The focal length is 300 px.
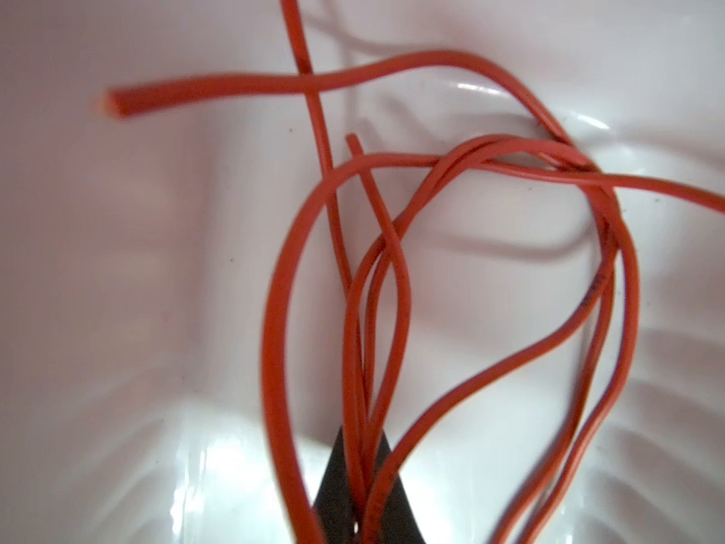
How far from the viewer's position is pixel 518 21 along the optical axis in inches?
2.38

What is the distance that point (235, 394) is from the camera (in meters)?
0.09

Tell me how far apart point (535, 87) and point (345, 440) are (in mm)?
98

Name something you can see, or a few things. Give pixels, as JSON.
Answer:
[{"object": "cables", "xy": [210, 91]}]

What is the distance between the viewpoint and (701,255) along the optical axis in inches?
2.99

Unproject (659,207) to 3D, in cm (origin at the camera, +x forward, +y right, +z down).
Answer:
(8.1, 7.8, -1.6)

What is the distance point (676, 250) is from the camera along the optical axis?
8.0cm

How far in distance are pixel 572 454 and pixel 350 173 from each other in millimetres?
107

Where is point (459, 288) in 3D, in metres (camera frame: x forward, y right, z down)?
(0.092, 0.029, 0.005)

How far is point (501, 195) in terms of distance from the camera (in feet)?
0.28

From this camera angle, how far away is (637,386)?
8.9 cm

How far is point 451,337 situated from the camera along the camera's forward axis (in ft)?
0.31

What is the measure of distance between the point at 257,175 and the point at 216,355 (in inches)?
2.00

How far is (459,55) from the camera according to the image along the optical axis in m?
0.07

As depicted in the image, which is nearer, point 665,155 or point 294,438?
point 665,155

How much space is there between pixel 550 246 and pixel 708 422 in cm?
5.2
